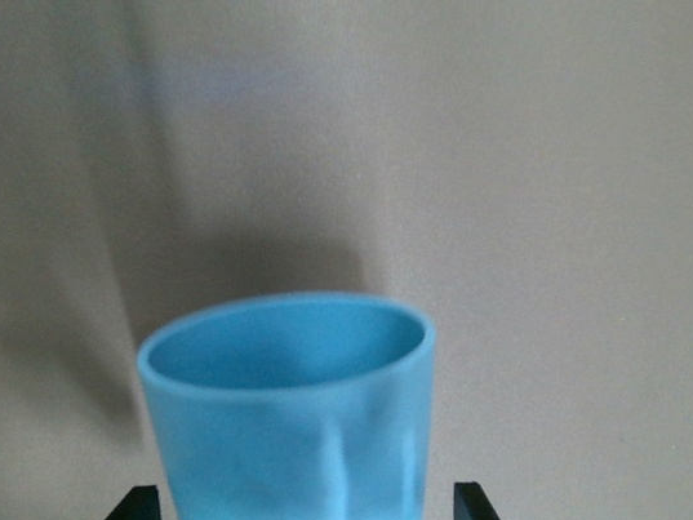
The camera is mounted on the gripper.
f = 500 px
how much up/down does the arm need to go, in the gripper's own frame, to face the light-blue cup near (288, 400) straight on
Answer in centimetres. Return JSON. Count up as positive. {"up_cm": 4.6}
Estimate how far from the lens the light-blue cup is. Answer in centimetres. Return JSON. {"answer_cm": 11.1}
